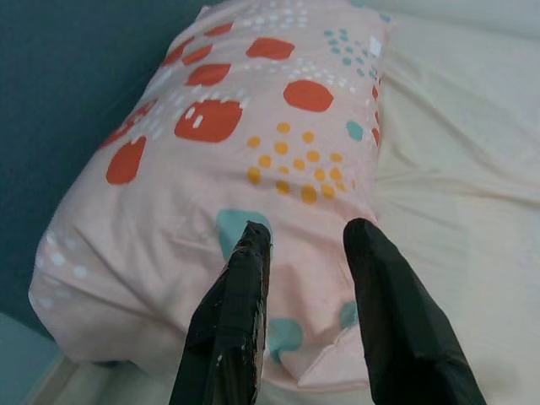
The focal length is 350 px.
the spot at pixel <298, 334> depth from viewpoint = 28 cm
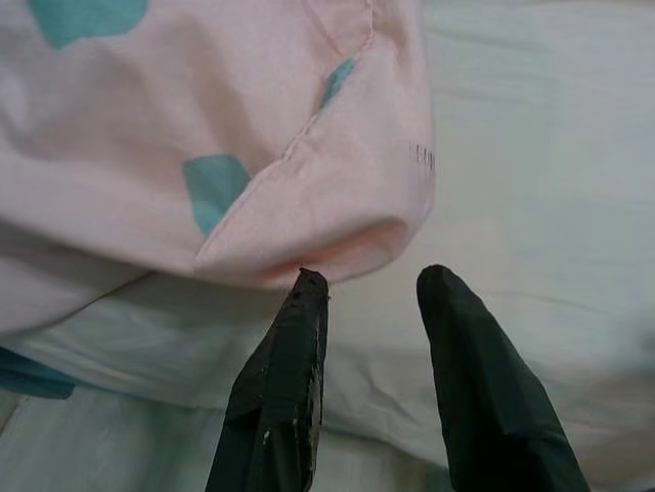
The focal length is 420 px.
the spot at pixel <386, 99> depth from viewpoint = 15 cm
